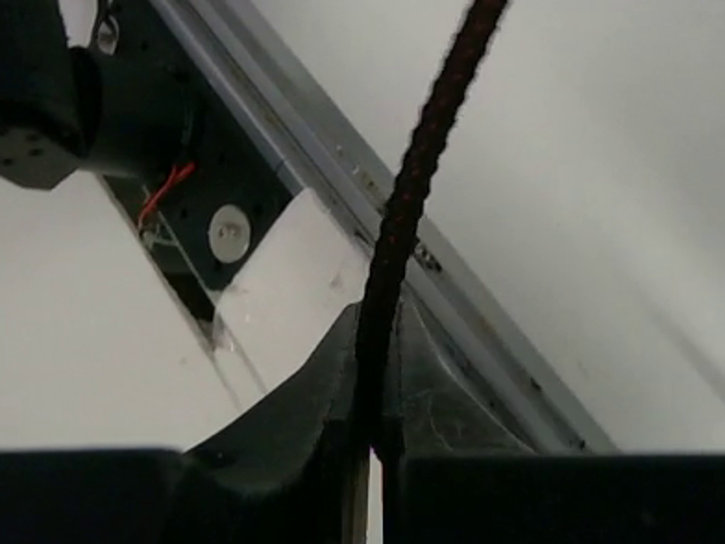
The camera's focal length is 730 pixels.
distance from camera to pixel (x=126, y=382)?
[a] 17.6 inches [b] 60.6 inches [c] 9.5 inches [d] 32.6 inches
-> a
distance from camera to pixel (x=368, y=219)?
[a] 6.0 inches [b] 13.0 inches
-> b
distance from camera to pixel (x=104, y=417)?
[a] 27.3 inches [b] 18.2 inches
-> b
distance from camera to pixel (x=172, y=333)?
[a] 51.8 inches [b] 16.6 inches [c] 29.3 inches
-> b
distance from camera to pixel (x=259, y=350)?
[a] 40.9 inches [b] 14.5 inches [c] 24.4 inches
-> b
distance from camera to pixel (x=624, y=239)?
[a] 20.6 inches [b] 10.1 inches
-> b
